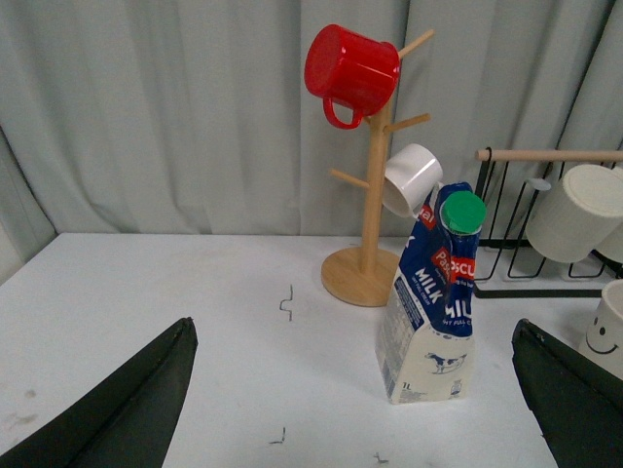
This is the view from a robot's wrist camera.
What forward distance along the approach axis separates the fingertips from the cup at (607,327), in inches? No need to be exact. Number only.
8
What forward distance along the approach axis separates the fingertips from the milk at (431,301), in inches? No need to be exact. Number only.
7
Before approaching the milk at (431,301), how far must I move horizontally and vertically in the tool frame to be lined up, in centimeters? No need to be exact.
right: 9 and down: 14
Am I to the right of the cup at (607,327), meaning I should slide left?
No.
